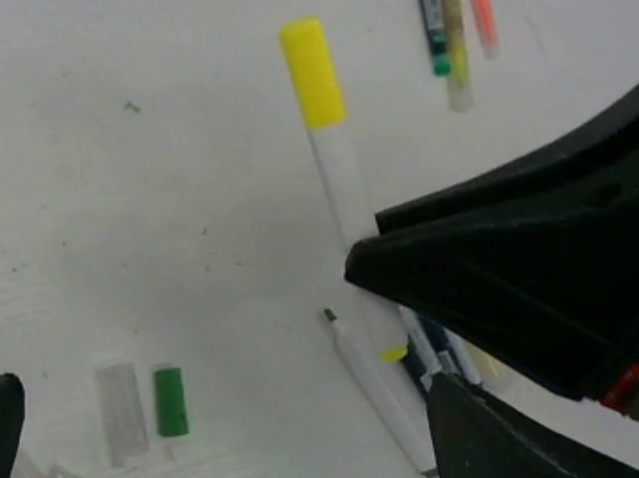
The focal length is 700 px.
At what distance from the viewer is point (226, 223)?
347 millimetres

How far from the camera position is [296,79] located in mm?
193

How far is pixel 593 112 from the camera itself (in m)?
0.537

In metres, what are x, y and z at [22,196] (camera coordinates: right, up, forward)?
(-0.129, 0.019, 0.294)

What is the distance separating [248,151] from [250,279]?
0.221 ft

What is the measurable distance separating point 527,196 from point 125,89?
0.683ft

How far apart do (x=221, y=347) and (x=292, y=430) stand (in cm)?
5.7

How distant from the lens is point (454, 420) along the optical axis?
0.130 meters

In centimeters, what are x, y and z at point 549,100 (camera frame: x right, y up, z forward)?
(16.3, 9.9, 51.1)

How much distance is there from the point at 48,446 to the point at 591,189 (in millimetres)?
229

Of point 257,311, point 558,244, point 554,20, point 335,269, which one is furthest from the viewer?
point 554,20

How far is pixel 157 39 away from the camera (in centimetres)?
34.5

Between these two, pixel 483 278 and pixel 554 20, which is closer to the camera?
pixel 483 278

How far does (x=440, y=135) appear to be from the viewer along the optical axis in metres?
0.443

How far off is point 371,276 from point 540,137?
0.327m

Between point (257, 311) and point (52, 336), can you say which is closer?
point (52, 336)

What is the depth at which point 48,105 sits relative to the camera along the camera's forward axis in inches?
12.13

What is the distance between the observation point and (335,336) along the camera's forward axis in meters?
0.369

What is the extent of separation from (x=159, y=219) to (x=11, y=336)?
0.086 meters

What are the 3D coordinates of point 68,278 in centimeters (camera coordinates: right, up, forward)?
(-11.0, -1.7, 29.7)

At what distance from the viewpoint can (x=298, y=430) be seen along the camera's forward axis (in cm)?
34.6

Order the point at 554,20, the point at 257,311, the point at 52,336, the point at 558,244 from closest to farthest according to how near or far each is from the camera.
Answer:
1. the point at 558,244
2. the point at 52,336
3. the point at 257,311
4. the point at 554,20

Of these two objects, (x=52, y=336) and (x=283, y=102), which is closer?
(x=52, y=336)
